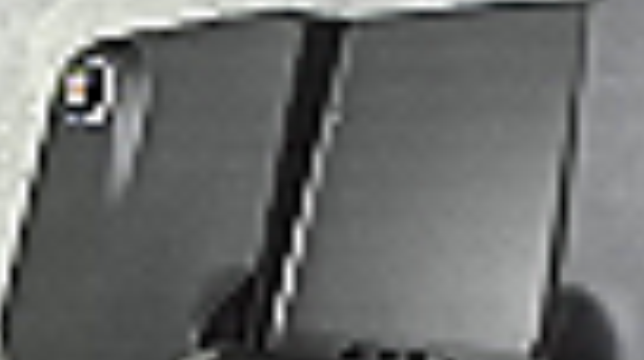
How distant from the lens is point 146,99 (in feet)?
2.082

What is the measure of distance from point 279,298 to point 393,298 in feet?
0.251

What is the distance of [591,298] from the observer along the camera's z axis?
0.422 metres

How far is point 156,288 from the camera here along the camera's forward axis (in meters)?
0.574

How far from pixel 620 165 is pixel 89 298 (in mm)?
367

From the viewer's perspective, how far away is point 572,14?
54.2 cm

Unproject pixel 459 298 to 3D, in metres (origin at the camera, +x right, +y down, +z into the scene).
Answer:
(0.081, 0.070, 0.494)

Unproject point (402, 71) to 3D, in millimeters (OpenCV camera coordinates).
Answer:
(56, -73, 589)

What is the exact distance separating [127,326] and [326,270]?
0.469 ft

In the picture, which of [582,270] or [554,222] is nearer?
[582,270]

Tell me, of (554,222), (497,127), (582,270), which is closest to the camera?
(582,270)

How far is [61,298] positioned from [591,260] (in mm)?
376

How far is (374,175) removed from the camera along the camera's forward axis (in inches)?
22.13

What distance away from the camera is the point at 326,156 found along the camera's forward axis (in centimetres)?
58.6

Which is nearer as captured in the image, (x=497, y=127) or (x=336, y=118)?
(x=497, y=127)

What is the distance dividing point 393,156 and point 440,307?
0.113 meters

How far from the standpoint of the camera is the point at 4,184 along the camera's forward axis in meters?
1.092

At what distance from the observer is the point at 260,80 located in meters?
0.590

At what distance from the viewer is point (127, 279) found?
590 mm

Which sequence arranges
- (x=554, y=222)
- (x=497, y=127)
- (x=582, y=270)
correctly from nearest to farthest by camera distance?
(x=582, y=270) → (x=554, y=222) → (x=497, y=127)

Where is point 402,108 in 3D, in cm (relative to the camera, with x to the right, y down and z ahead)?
(5.5, -4.6, 57.5)

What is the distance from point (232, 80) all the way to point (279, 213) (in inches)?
4.17
